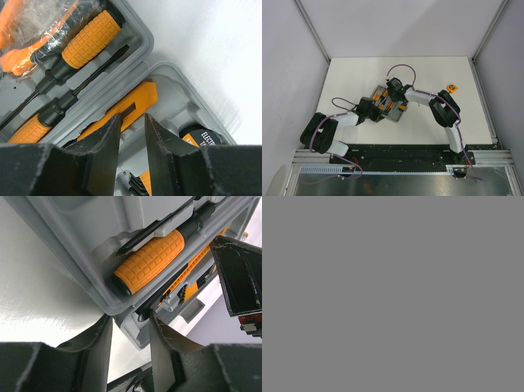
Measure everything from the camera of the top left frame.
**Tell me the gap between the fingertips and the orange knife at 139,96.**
0.022 m

